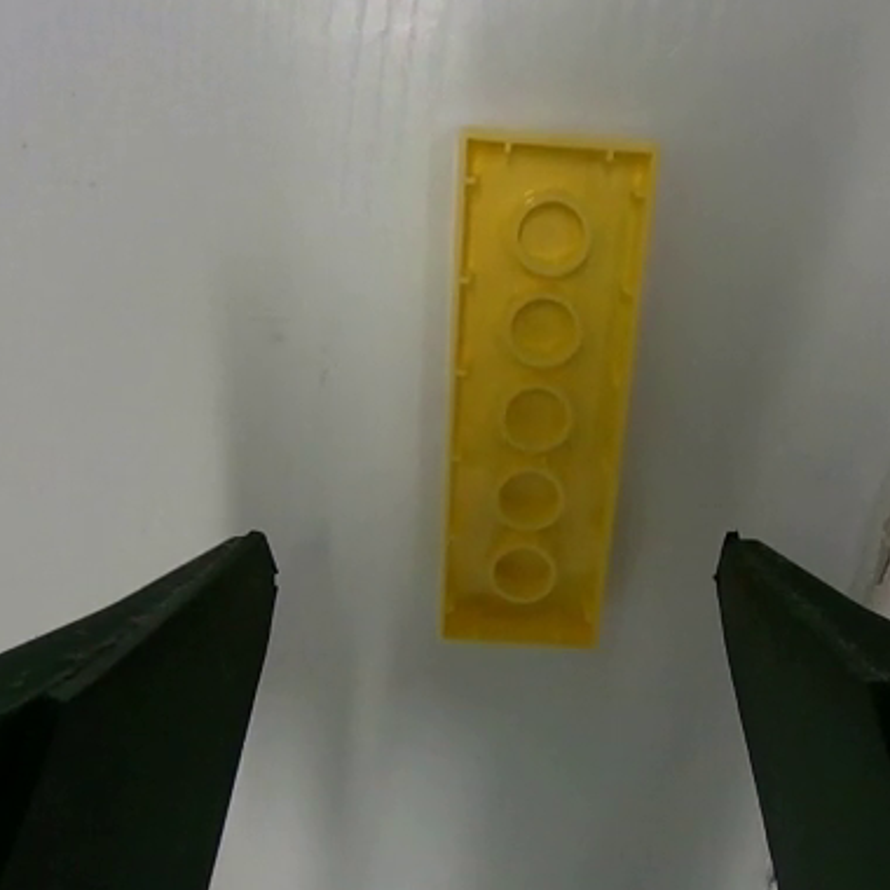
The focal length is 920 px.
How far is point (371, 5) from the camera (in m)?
0.145
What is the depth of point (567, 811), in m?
0.212
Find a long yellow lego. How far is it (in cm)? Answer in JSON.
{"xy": [553, 209], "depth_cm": 15.1}
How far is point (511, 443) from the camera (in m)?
0.163
